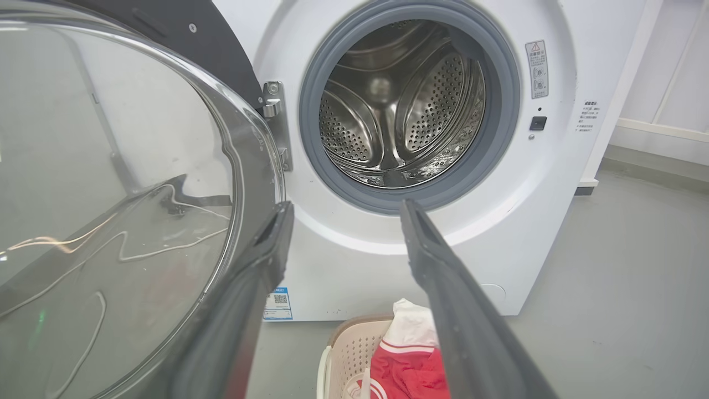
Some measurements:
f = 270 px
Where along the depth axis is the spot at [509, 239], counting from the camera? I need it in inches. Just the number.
20.6
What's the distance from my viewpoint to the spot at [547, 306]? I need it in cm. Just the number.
69.7
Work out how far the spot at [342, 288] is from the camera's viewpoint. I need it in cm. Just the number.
58.1
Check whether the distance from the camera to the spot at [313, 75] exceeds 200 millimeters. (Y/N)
Y
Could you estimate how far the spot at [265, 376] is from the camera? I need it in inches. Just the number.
22.1
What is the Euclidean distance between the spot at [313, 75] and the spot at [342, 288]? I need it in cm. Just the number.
42.1
